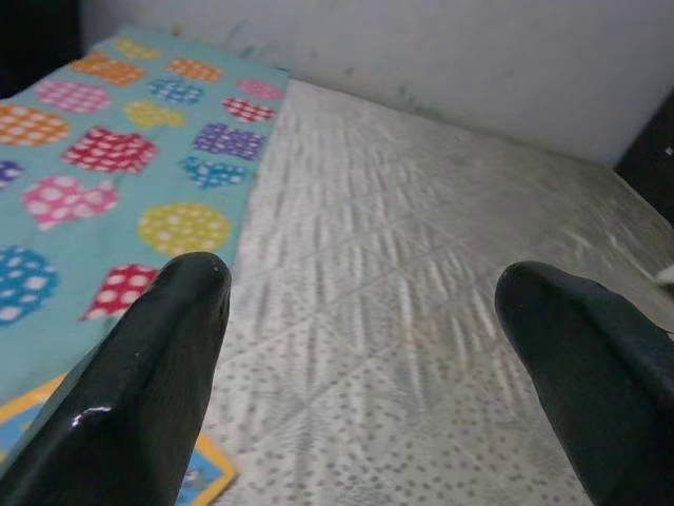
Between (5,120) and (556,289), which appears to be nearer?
(556,289)

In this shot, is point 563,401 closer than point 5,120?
Yes

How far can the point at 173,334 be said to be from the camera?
68 millimetres

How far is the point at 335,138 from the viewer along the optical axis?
40.70 inches

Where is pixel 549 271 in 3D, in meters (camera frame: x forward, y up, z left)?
(0.090, -0.004, -0.043)

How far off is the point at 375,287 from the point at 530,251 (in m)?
0.420

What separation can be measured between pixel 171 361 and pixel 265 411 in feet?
1.354

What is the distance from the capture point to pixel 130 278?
0.523 m

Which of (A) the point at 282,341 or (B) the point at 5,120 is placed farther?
(B) the point at 5,120

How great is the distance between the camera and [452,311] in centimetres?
65.7

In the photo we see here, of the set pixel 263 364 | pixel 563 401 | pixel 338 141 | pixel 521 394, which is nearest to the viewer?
pixel 563 401

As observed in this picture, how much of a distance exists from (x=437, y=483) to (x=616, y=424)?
430 millimetres

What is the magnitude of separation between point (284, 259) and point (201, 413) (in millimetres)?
557

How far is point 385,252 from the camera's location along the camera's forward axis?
727 millimetres

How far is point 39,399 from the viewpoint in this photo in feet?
1.233

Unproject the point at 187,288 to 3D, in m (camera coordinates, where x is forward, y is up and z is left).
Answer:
(0.080, -0.006, 0.029)

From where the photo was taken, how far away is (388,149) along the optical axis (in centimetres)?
108.5

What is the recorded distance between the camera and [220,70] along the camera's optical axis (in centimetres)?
113.9

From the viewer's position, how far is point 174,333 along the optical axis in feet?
0.224

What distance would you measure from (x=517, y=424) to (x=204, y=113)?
0.833 m

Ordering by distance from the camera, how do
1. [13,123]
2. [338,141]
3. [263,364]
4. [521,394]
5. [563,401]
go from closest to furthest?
[563,401]
[263,364]
[521,394]
[13,123]
[338,141]

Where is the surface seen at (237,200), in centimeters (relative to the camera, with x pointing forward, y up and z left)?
(71.5, 8.9, 17.6)

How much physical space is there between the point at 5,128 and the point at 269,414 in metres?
0.633
